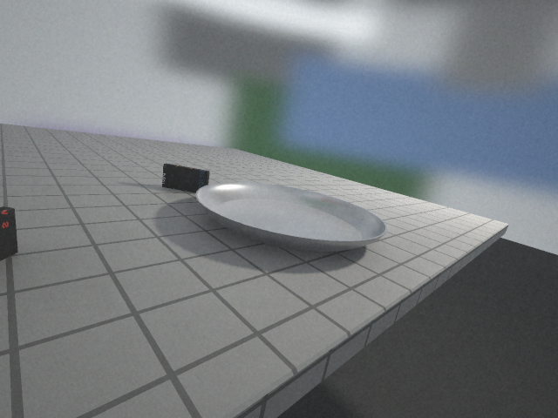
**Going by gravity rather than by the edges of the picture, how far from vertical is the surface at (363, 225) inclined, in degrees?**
56

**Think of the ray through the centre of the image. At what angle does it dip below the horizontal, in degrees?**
15

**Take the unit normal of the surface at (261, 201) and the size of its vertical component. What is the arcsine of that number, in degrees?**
88

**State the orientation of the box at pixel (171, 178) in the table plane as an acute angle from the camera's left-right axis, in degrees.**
2

